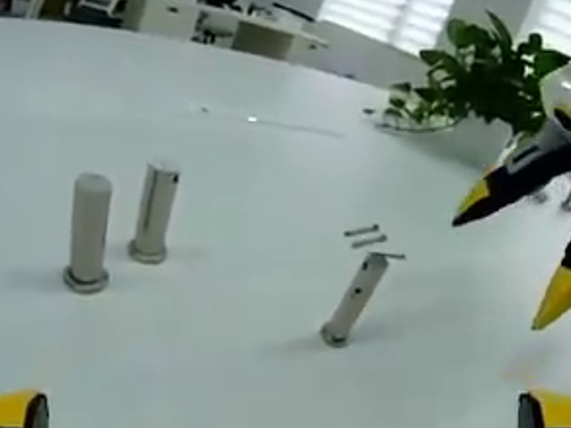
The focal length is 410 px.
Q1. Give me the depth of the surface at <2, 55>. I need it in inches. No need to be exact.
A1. Approx. 20 in.

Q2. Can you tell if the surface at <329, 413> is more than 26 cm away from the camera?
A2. No.

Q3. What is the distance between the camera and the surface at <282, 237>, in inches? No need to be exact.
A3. Approx. 13 in.

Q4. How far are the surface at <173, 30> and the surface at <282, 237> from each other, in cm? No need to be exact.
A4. Approx. 282 cm.

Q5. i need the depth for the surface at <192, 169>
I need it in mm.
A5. Approx. 385 mm.

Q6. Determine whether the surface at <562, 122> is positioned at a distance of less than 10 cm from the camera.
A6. No.

